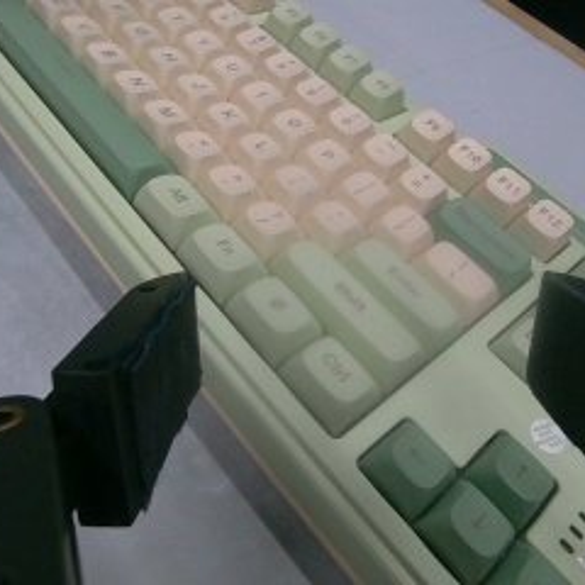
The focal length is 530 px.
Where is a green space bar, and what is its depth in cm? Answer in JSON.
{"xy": [120, 149], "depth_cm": 16.4}
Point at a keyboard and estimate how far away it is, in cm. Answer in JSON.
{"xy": [240, 157], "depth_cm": 17.8}
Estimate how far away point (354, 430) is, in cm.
13.3
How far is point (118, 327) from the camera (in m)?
0.07
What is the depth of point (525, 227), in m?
0.18
